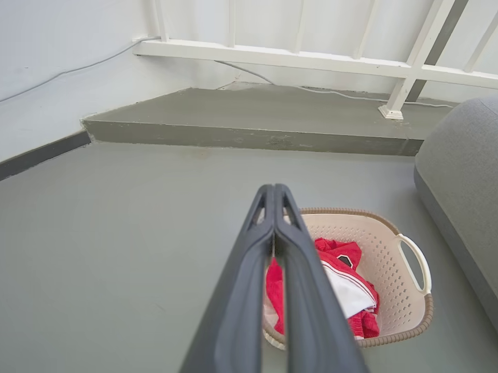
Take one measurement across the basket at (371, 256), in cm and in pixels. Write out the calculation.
Real size ≈ 23.0 cm
Edges: (351, 209), (407, 338)
Apparent size = sqrt((407 - 351)^2 + (338 - 209)^2) = 141 px
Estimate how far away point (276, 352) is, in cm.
43.1
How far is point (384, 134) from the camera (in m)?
0.834
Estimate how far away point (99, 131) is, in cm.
75.2
